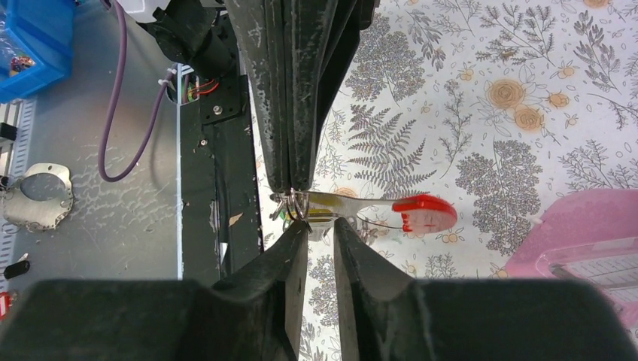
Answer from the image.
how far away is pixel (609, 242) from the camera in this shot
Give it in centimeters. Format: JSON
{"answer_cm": 21.0}
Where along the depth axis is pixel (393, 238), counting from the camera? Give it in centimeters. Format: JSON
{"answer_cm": 38.4}
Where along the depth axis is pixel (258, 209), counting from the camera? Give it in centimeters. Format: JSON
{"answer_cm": 44.5}
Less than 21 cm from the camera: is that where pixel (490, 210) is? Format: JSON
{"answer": false}
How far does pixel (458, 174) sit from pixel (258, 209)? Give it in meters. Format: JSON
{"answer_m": 0.260}
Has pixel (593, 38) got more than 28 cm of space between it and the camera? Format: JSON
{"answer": true}
